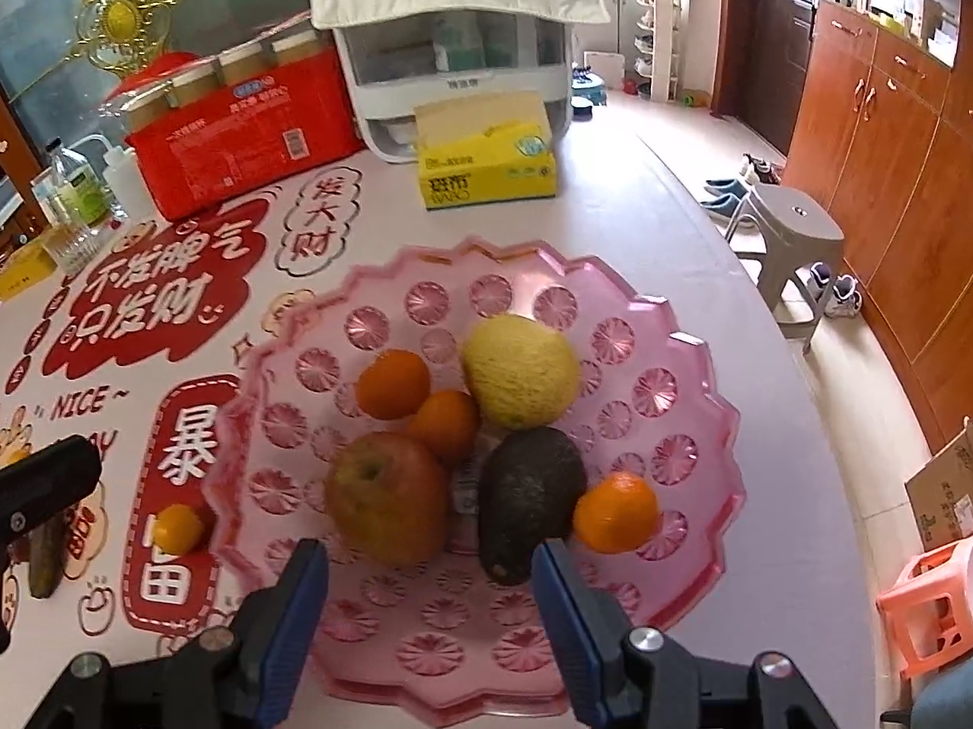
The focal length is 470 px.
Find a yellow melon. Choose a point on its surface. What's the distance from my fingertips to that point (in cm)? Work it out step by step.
Where the fingertips would meet: at (433, 555), depth ≈ 12.9 cm
Yellow melon: at (521, 370), depth ≈ 22.5 cm
Ahead = object depth - fingertip depth = 22.5 - 12.9 = 9.6 cm
Right of the fingertips ≈ 4.4 cm
Down from the fingertips ≈ -6.4 cm
Straight-line distance = √(ahead² + right² + down²) = √(9.6² + 4.4² + (-6.4)²) = 12.3 cm
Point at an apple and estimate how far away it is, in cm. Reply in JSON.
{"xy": [388, 498], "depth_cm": 21.2}
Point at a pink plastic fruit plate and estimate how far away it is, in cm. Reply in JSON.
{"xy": [687, 391], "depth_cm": 22.5}
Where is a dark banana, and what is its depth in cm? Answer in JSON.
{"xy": [46, 555], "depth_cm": 27.2}
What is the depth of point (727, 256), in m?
0.351
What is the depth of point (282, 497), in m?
0.246
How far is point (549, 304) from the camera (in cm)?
28.6
